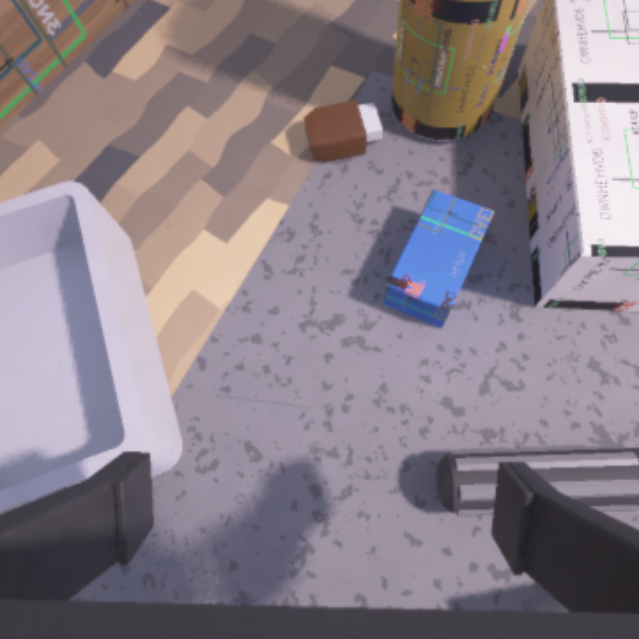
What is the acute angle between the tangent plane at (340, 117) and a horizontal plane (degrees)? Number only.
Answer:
0
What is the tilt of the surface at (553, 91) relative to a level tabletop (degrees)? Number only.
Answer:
90
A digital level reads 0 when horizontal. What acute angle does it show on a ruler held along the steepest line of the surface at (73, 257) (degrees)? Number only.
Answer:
0
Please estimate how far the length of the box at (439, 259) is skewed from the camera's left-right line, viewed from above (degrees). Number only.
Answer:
64
